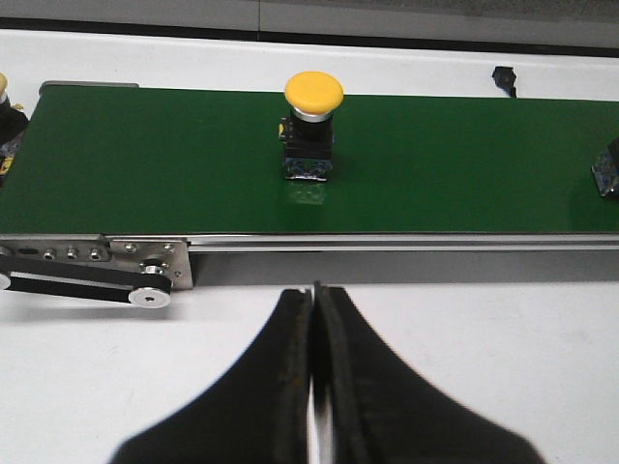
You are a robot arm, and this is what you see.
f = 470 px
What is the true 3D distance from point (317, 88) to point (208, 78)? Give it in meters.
around 0.254 m
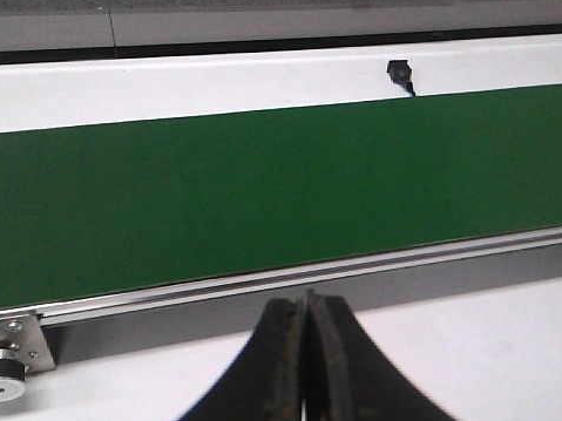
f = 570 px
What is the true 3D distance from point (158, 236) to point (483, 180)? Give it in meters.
around 0.232 m
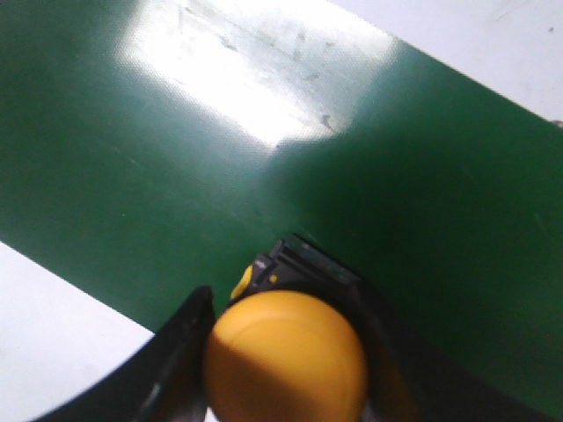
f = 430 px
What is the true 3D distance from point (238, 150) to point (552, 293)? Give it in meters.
around 0.129 m
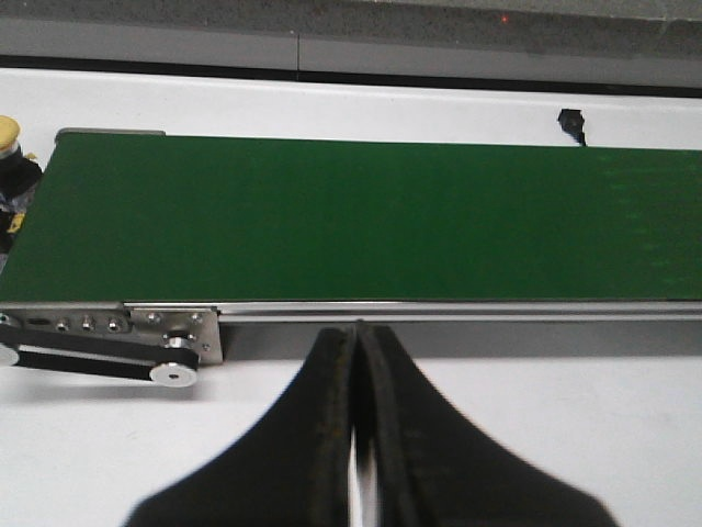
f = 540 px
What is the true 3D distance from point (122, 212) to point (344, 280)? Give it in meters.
around 0.154 m
